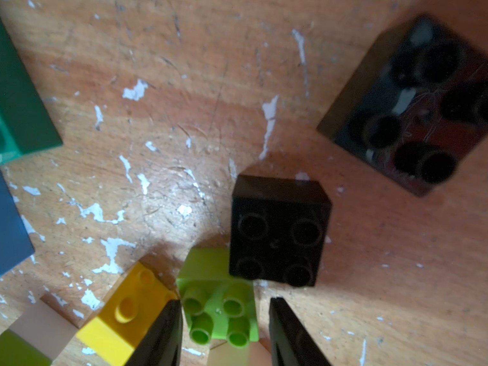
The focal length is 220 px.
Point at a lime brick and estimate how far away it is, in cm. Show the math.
Location: (218, 298)
Edge pixels: (182, 302), (253, 293)
Apparent size = sqrt((253 - 182)^2 + (302 - 293)^2) = 72 px
True size: about 3.0 cm
Depth = focal length * true size / apparent size = 220 * 3.0 / 72 = 9.2 cm
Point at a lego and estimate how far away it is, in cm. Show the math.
Location: (280, 209)
Edge pixels: (231, 227), (325, 235)
Apparent size = sqrt((325 - 231)^2 + (235 - 227)^2) = 94 px
True size: about 3.1 cm
Depth = focal length * true size / apparent size = 220 * 3.1 / 94 = 7.3 cm
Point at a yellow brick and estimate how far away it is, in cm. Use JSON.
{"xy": [113, 333], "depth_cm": 8.8}
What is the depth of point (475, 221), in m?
0.080
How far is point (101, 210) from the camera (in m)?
0.108
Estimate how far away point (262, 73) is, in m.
0.075
